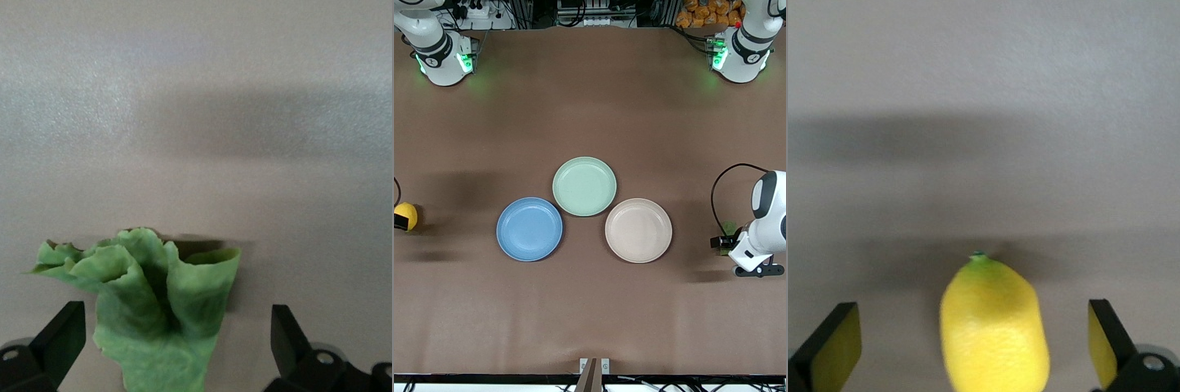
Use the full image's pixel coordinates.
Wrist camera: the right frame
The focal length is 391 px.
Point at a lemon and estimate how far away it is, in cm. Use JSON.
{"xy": [995, 343], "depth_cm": 20.5}
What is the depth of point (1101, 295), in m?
0.26
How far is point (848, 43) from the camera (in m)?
0.23
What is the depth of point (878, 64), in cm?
23.0
